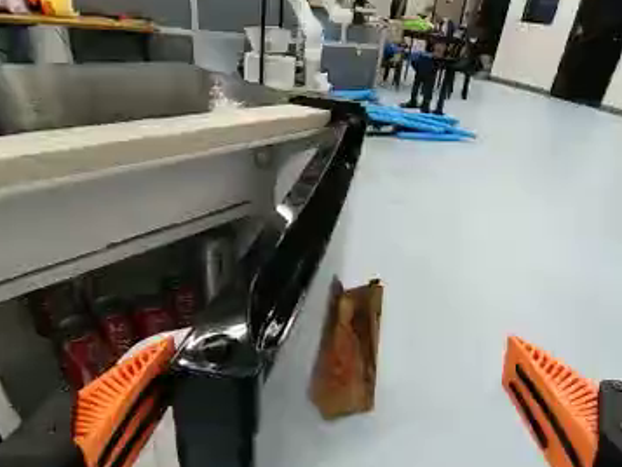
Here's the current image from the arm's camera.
Question: How far away does pixel (345, 363) sit from the point where this was shot?
Answer: About 1.02 m.

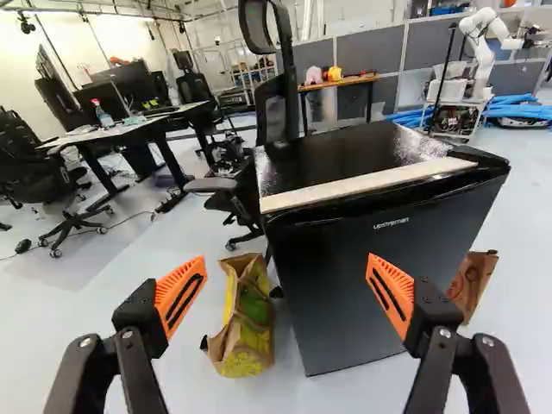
Question: How far away does pixel (354, 403) sit from the point where this was shot?
Answer: About 0.71 m.

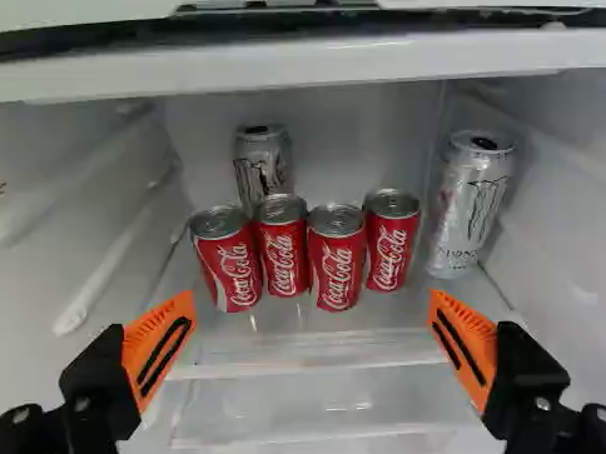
Question: How far away does pixel (357, 33) sit from the point where this was shot?
Answer: About 0.14 m.

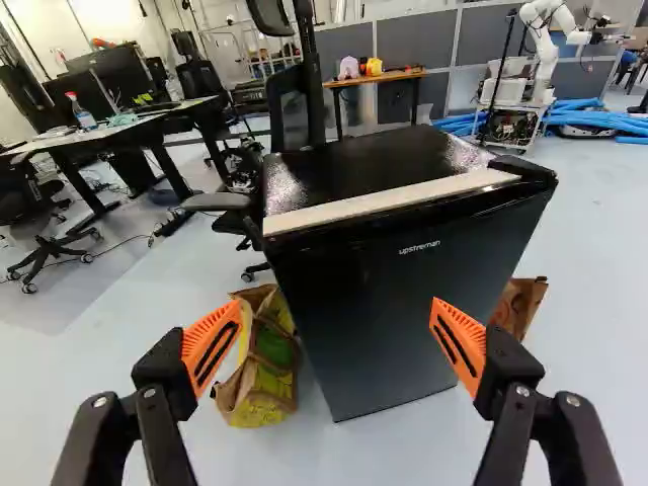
Question: How far away does pixel (198, 145) sit from the point where this was shot?
Answer: About 3.93 m.

